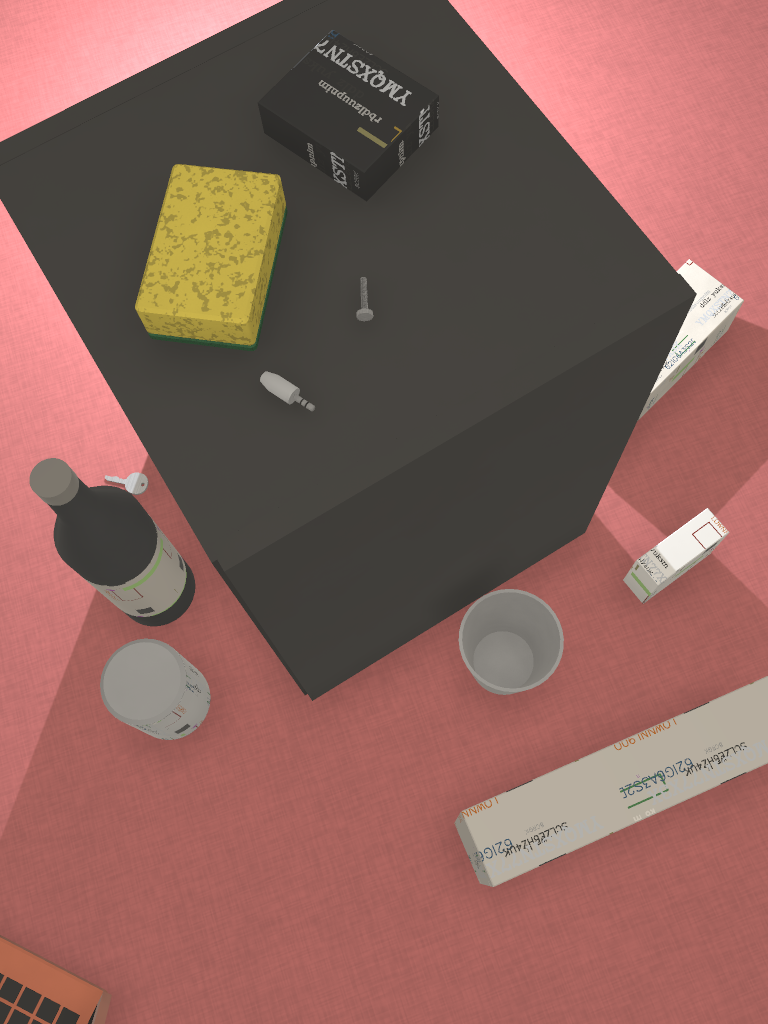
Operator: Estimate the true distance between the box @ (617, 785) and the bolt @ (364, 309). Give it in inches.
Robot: About 15.4 inches.
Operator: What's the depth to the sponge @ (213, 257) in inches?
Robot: Depth: 22.4 inches.
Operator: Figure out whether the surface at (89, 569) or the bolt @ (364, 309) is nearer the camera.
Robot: The bolt @ (364, 309) is closer.
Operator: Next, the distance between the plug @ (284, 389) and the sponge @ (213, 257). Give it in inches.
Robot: approx 3.3 inches
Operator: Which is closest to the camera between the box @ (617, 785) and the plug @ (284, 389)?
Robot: The plug is nearer.
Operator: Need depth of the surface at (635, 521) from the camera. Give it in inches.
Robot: Looks like 39.5 inches.
